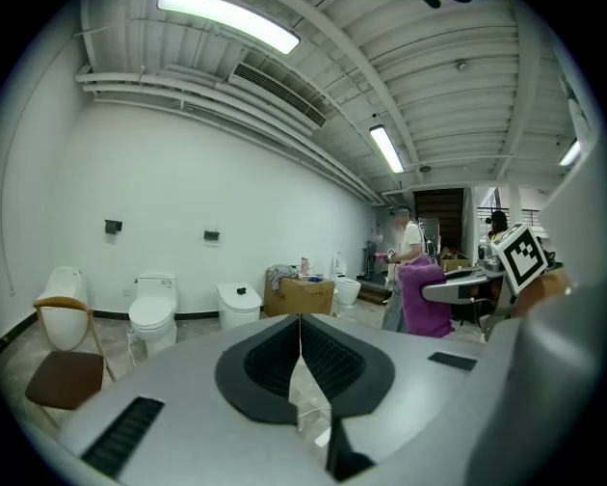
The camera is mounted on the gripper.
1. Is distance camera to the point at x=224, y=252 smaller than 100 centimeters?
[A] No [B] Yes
[A] No
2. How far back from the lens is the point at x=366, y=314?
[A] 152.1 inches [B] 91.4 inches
[B] 91.4 inches
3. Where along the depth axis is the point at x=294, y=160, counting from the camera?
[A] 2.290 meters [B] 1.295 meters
[A] 2.290 meters
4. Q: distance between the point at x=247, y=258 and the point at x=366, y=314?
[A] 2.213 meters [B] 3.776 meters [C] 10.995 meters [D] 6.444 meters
[A] 2.213 meters
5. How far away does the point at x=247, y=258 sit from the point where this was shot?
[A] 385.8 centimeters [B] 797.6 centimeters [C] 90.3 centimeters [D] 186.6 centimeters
[D] 186.6 centimeters
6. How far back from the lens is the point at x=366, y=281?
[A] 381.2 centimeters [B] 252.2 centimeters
[A] 381.2 centimeters
